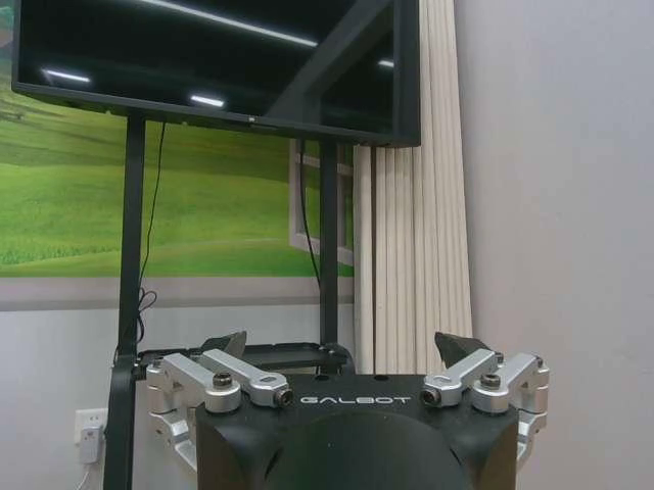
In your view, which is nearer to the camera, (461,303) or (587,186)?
(587,186)

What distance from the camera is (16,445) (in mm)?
971

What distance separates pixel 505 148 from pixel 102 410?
1.311m

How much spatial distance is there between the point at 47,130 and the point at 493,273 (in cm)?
129.5

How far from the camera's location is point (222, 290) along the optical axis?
1.144m

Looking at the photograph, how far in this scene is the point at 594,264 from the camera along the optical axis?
35.71 inches

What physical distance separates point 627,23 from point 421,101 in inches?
20.35

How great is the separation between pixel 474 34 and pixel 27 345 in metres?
1.564

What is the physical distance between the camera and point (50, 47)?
0.815 m

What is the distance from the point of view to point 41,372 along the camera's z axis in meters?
0.995

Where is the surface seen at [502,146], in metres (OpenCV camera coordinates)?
(0.526, -0.297, 1.166)

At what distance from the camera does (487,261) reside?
1.207 metres

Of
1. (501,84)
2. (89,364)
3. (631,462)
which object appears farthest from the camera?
(501,84)

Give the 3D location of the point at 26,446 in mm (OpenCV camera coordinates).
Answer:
(-733, 492, 977)

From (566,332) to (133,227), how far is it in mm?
1080

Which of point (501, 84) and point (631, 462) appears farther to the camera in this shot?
point (501, 84)

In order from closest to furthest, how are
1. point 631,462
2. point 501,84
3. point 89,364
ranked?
point 631,462
point 89,364
point 501,84

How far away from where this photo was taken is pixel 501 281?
3.809ft

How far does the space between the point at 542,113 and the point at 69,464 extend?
151.9cm

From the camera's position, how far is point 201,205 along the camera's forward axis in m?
1.141

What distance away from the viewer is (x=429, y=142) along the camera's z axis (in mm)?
1229

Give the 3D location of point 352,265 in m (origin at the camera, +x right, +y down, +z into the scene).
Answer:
(0.092, 0.058, 1.268)
